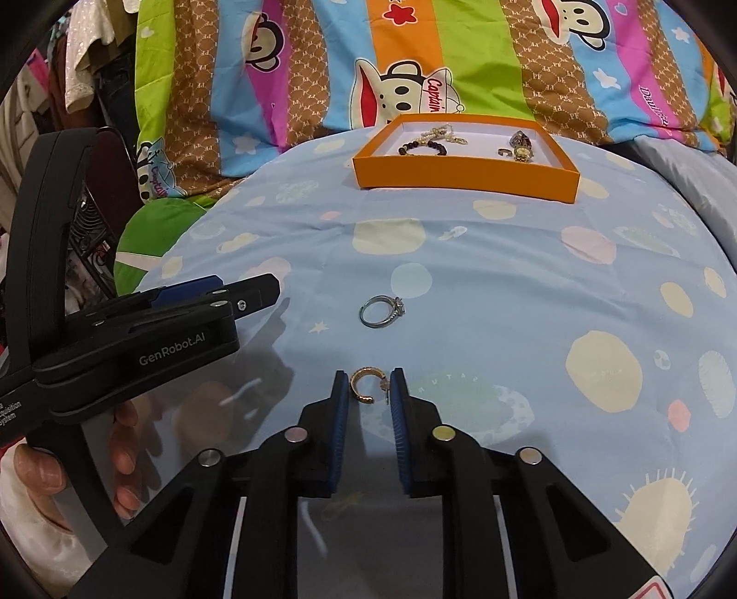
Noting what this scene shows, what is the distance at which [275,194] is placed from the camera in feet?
0.998

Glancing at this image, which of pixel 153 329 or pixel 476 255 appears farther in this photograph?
pixel 476 255

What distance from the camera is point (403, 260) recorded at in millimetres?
181

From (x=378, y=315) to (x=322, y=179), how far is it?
8.59 inches

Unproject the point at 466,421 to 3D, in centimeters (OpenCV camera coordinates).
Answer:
(4.1, 4.7, 10.9)

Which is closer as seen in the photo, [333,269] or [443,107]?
[333,269]

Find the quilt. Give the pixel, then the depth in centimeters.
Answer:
(507, 286), 15.1 centimeters

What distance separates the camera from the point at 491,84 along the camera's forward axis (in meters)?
0.370

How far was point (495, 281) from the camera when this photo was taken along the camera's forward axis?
0.508 ft

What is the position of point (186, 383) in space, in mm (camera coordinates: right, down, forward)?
(-119, 47, 153)

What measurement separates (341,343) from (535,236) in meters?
0.151

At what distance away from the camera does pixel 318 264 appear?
7.77 inches

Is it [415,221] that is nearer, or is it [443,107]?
[415,221]

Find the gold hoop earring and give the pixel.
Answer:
(366,385)

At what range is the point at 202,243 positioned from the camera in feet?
0.888

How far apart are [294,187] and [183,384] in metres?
0.245

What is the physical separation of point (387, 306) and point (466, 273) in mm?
52

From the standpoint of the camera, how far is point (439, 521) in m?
0.085

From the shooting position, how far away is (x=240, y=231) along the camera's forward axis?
0.263m
